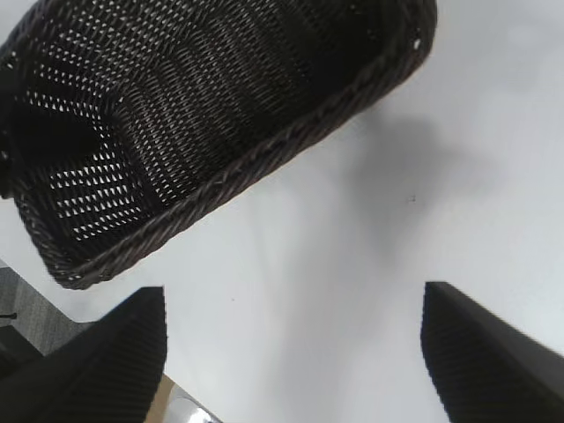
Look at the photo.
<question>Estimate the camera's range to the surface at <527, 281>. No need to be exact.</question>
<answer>around 10 inches</answer>
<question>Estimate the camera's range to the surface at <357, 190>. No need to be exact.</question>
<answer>around 12 inches</answer>
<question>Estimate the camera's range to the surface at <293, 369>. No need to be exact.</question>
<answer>around 13 inches</answer>
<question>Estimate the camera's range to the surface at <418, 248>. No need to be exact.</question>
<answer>around 12 inches</answer>
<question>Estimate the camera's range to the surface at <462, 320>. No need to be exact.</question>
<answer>around 4 inches</answer>
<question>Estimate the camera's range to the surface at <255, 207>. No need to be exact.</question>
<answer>around 14 inches</answer>
